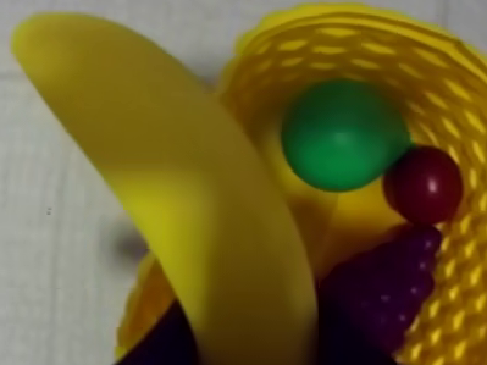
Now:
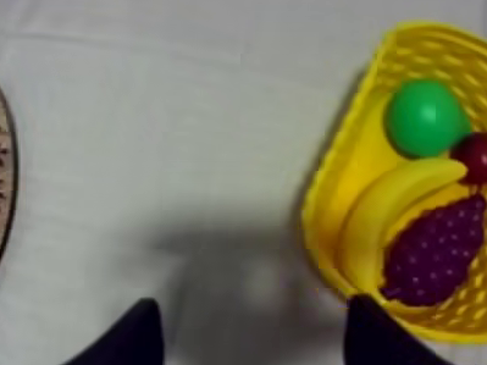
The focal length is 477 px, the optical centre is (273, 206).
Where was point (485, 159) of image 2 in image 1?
[432, 186]
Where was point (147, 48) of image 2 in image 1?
out of view
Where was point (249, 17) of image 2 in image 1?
[96, 1]
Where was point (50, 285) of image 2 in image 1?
out of view
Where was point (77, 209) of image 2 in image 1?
out of view
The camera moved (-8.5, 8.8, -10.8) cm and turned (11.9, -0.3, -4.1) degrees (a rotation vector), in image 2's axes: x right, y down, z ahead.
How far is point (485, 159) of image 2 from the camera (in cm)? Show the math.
Match in image 1: (432, 186)
Lens distortion: too large to triangulate
Depth by eye ≈ 36.3 cm
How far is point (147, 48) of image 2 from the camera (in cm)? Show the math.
Match in image 1: out of view, so can't triangulate
Depth by eye ≈ 38.9 cm
